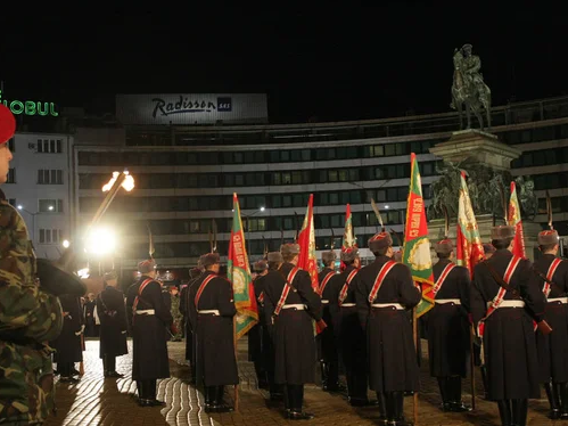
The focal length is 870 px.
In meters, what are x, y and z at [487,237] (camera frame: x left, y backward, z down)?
(-5.80, -24.95, 0.70)

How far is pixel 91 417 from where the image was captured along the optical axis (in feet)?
43.2

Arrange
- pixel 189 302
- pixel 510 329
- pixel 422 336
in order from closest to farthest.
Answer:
pixel 510 329
pixel 189 302
pixel 422 336

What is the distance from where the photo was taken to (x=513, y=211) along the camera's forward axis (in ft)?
53.6

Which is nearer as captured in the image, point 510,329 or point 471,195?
point 510,329

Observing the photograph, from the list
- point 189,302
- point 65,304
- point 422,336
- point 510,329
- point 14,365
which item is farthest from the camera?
point 422,336

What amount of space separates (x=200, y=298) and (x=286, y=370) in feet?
7.04

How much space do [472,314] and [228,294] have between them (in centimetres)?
445

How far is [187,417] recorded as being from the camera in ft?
42.2

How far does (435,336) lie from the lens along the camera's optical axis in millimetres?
13167

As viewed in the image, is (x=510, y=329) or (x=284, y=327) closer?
(x=510, y=329)

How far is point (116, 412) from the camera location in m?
13.6

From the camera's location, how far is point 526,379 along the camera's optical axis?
9946 millimetres

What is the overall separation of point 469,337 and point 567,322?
1.65 metres

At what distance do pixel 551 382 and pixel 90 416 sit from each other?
6773mm

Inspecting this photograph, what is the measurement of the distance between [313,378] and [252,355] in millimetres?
5587

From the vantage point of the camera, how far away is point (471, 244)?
1399 centimetres

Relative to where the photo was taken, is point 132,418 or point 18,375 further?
point 132,418

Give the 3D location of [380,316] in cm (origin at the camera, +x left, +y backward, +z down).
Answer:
(-123, -1114, 131)

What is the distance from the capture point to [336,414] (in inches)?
495

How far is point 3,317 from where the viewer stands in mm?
3548

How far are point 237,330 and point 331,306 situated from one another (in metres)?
2.20

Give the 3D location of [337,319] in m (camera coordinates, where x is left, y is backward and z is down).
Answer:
(-0.93, -15.23, 1.85)
